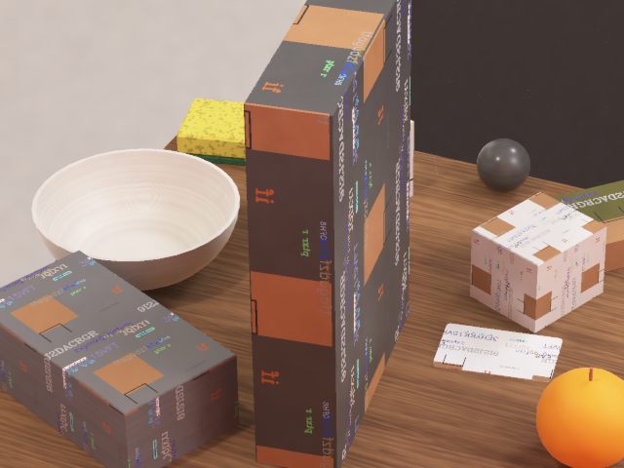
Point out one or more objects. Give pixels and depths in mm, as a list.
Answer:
- ball (503, 165): 1952 mm
- card (497, 352): 1799 mm

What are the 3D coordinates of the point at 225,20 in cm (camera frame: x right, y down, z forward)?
(-13.9, -34.3, 400.7)

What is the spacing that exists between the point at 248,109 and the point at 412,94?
90.4cm

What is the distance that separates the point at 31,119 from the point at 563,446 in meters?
2.20

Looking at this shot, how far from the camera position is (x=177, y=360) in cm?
169.5

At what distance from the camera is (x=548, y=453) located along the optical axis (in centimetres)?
170.2

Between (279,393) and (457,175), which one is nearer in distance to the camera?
(279,393)

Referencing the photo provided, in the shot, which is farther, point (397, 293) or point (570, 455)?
point (397, 293)

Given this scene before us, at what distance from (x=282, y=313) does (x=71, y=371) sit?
0.16 m

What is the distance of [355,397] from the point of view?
1705 mm

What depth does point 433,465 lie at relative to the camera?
5.556ft

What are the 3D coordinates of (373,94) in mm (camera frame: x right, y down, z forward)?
(41, -92, 1628)

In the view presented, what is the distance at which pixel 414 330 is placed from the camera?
1.83 metres

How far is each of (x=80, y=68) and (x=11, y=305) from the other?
215.9cm

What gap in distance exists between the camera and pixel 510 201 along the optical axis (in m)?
1.97

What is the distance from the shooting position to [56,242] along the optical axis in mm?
1831

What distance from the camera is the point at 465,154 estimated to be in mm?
2444

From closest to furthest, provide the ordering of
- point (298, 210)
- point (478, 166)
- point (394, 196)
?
1. point (298, 210)
2. point (394, 196)
3. point (478, 166)
